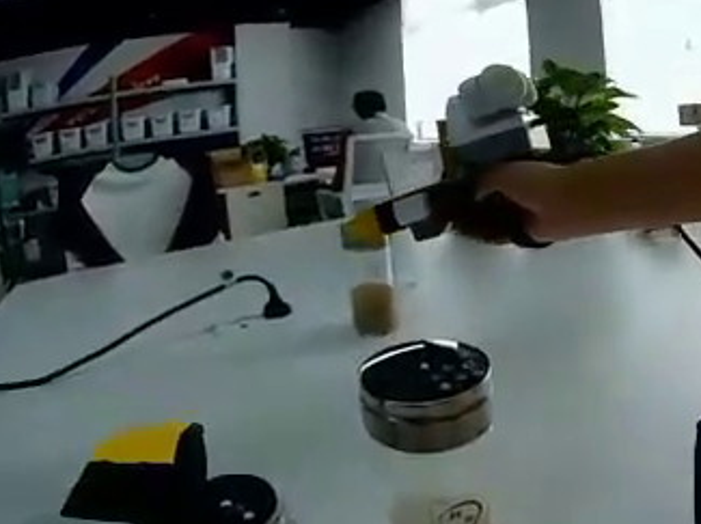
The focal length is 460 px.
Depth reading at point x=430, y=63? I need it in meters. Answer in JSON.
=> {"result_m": 3.76}
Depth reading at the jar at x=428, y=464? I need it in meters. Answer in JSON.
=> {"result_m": 0.16}
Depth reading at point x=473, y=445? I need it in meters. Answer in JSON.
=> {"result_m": 0.16}
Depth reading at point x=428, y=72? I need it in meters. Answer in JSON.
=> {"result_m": 3.81}
